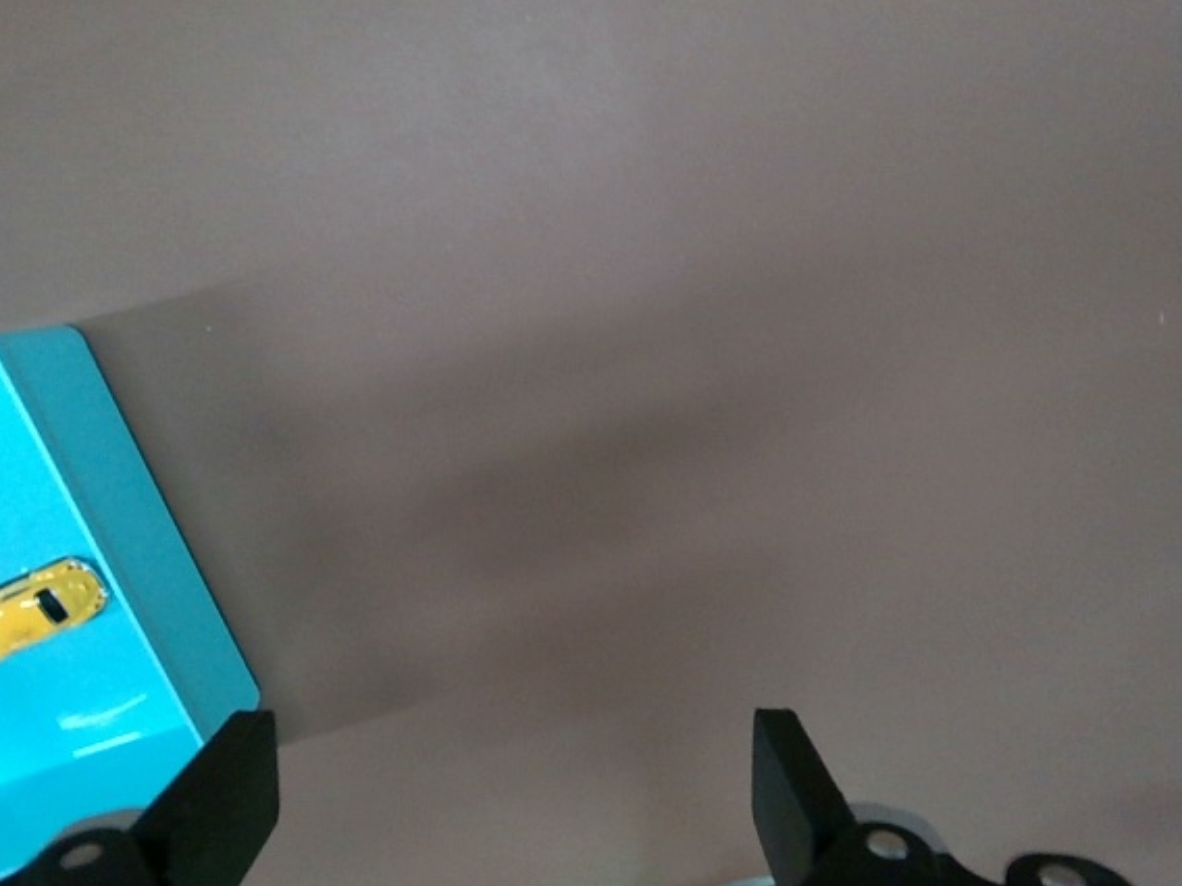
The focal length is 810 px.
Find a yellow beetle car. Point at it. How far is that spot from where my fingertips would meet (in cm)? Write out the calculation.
Where the fingertips would meet: pixel (517, 723), depth ≈ 16.4 cm
Yellow beetle car: pixel (26, 614), depth ≈ 53.4 cm
Forward = object depth - fingertip depth = 53.4 - 16.4 = 37.0 cm
Right of the fingertips ≈ -35.2 cm
Down from the fingertips ≈ 6.9 cm
Straight-line distance = √(forward² + right² + down²) = √(37.0² + (-35.2)² + 6.9²) = 51.5 cm
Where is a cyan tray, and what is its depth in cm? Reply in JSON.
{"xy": [157, 545], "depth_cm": 52.4}
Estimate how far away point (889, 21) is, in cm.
49.3
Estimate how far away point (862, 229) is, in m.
0.529
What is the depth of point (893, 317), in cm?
54.6
